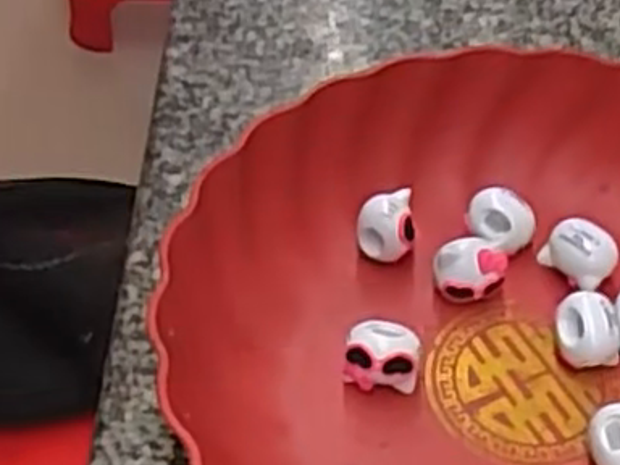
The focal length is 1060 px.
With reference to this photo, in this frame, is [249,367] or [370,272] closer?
[249,367]

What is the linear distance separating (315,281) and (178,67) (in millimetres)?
147

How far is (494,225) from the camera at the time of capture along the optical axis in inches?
15.69

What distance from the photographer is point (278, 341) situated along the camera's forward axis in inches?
14.50

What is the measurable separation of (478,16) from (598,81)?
117 millimetres

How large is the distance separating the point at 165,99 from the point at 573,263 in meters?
0.196

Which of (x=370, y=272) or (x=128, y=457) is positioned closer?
(x=128, y=457)

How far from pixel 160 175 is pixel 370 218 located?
9.7 centimetres

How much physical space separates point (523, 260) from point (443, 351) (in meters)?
0.052

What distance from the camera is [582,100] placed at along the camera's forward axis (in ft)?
1.356

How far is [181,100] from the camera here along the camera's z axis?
47.1 centimetres

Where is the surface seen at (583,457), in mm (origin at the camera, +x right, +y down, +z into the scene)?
(89, 74, 339)

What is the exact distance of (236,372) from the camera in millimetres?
350

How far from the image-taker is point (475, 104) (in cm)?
41.9

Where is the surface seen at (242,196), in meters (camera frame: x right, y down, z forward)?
(-0.023, -0.013, 0.374)

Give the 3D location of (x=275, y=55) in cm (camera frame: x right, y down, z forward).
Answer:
(-1.6, -8.1, 49.2)

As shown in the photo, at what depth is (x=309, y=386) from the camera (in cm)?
36.3

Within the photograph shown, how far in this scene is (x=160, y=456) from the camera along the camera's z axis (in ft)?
1.136

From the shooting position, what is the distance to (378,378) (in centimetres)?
35.0

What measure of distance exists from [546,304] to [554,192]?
0.189 ft
